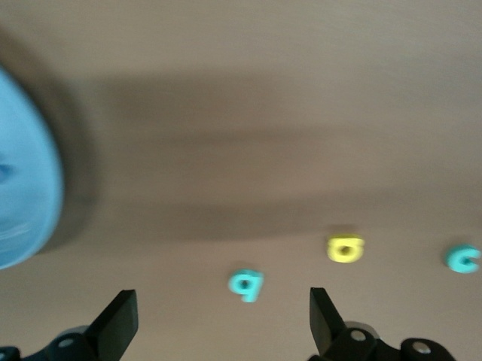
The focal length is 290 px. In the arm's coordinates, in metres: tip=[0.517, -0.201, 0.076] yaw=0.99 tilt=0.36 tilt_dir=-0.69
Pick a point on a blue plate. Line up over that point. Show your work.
Blue plate: at (31, 165)
Where the gripper would land: (234, 217)
Offset right in the picture ≈ -0.151 m
Offset up in the picture ≈ 0.048 m
Picture right, in the arm's axes = (cos(yaw), sin(yaw)) = (cos(0.99), sin(0.99)) = (0.549, 0.836)
Picture up, in the arm's axes = (-sin(yaw), cos(yaw)) = (-0.836, 0.549)
Move = offset right × picture right + offset up × picture up = -0.151 × (0.549, 0.836) + 0.048 × (-0.836, 0.549) = (-0.123, -0.100) m
New position = tip + move = (0.517, -0.201) + (-0.123, -0.100) = (0.394, -0.301) m
Length of the move = √((-0.123)² + (-0.100)²) = 0.159 m
Already lined up (within 0.02 m)? 0.159 ≥ 0.02, so no
